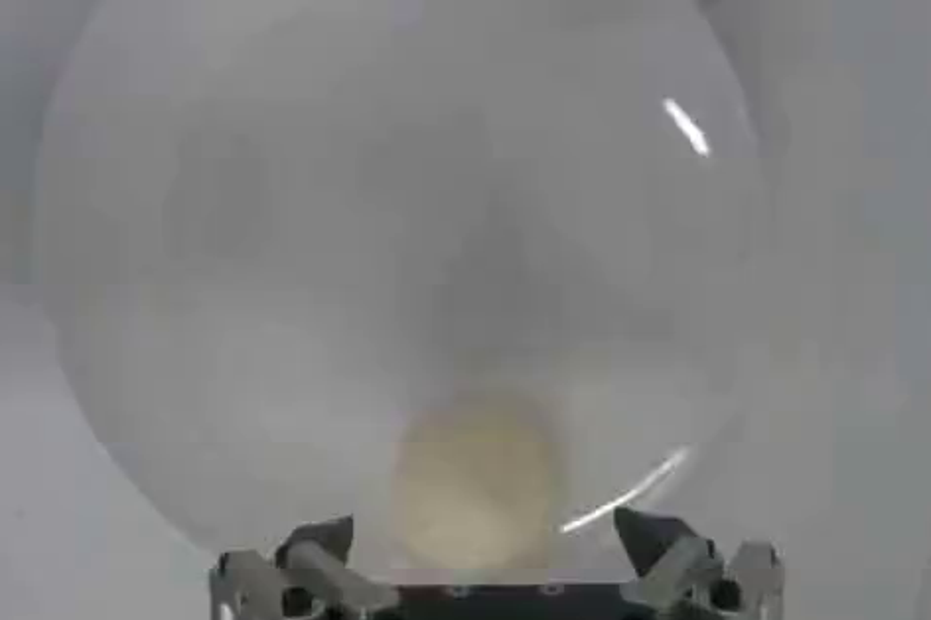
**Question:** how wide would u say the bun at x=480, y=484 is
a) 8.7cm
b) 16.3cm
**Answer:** a)

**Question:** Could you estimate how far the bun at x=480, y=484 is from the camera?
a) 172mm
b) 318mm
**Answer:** b)

